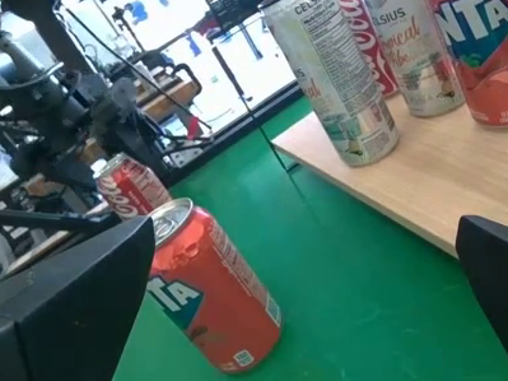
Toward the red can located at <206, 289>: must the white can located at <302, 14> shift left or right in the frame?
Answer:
left
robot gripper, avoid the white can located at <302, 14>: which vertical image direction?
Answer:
down
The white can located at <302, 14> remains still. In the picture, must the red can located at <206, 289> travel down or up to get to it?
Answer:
up
